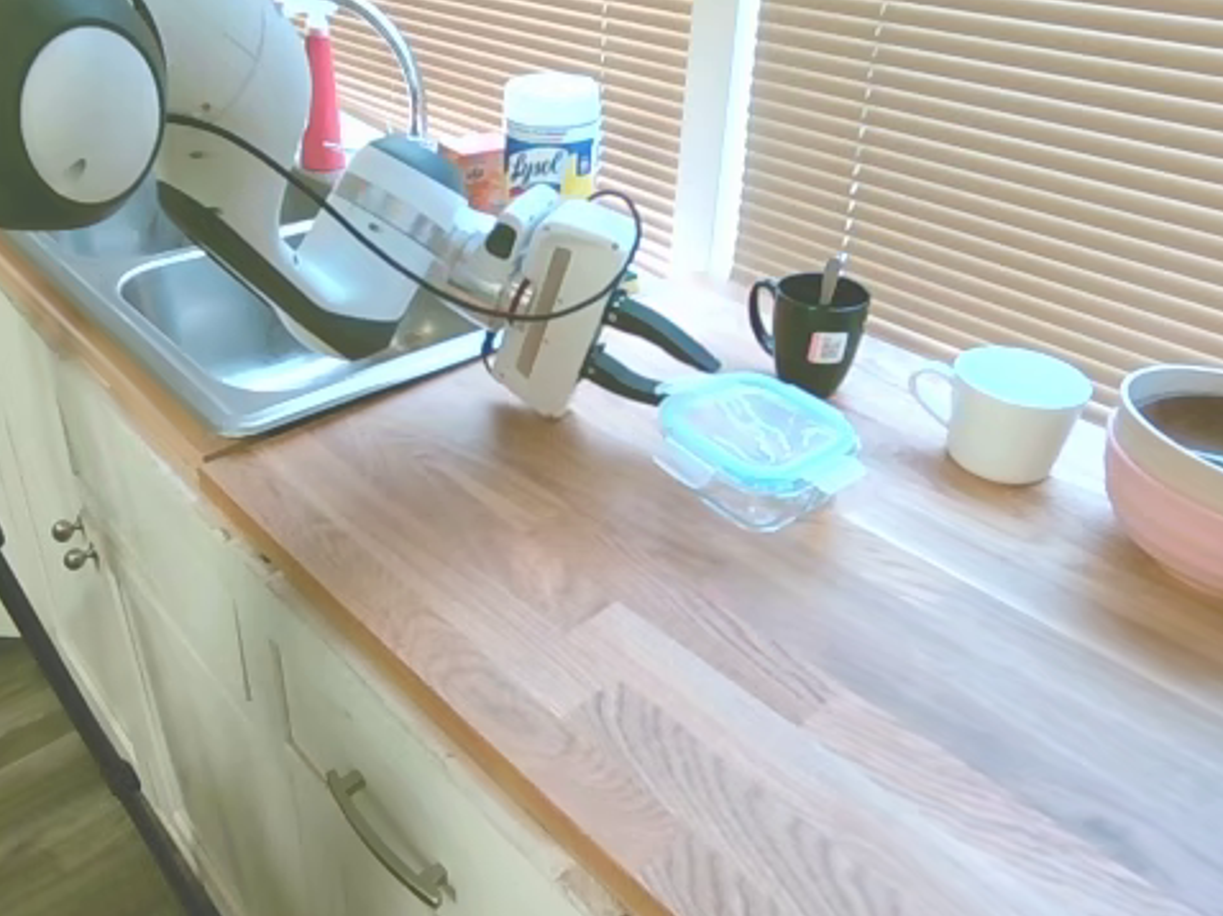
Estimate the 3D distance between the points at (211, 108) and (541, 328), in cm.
36.2
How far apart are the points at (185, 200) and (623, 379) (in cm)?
38.8
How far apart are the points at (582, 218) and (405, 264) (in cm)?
14.1
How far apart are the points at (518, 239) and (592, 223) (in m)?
0.06
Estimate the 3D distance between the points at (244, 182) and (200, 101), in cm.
7.0
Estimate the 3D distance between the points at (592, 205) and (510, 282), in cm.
9.2
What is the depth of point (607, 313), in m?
0.81
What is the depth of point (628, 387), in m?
0.84
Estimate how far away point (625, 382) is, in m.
0.84
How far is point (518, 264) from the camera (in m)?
0.81
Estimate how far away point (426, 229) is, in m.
0.76
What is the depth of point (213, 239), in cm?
63.3
